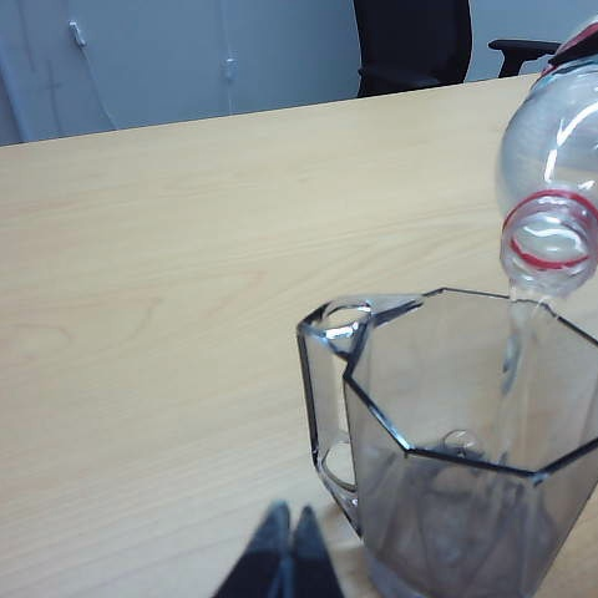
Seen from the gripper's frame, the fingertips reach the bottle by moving nine centimetres to the right, three centimetres up and fourteen centimetres forward.
